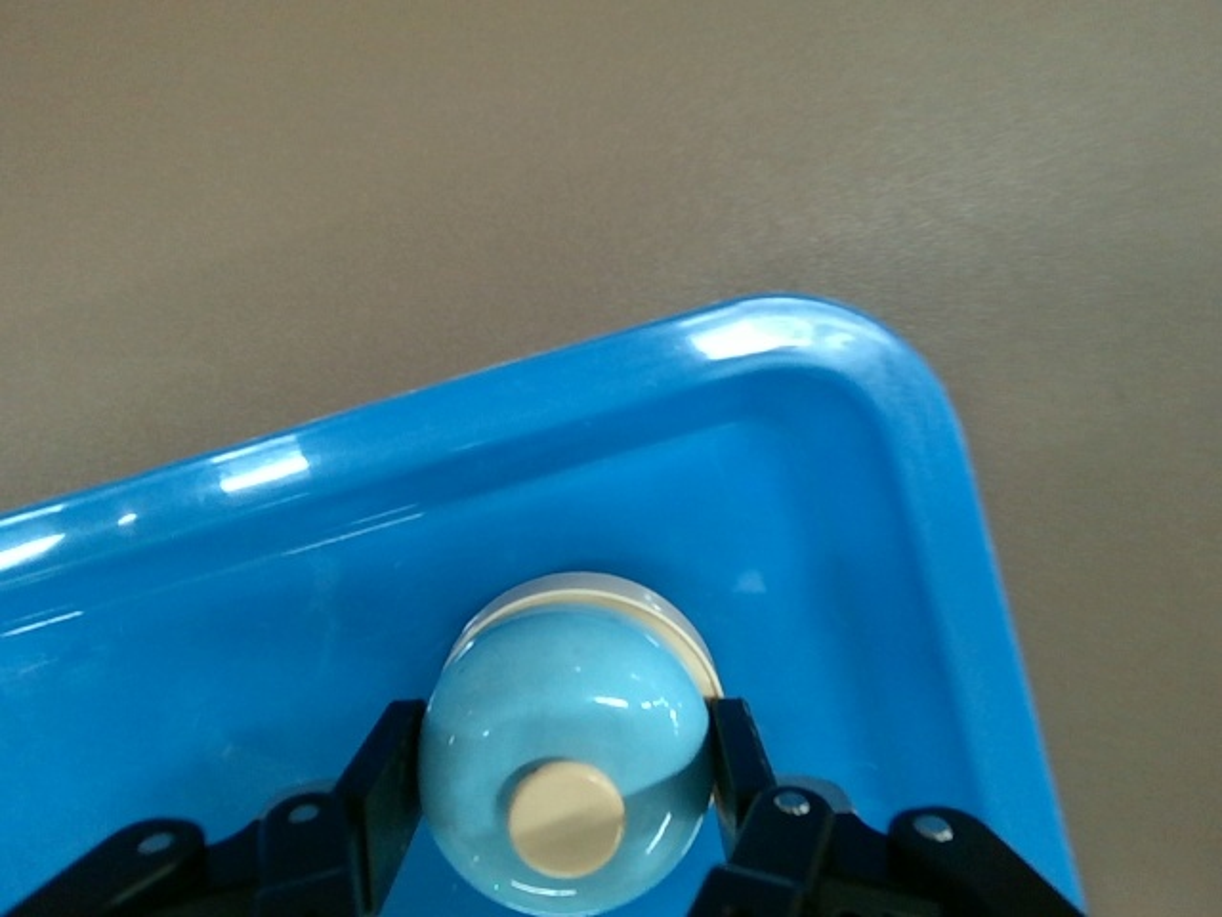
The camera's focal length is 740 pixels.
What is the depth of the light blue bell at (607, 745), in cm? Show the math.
Physical span ≈ 5.4 cm
Edge pixels: (421, 742), (709, 747)
Apparent span = √((709 - 421)² + (747 - 742)²) = 288 px
Depth = focal length · physical span / apparent span = 740 · 5.4 / 288 = 13.9 cm
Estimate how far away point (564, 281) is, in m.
0.170
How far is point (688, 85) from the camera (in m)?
0.168
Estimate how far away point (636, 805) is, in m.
0.133
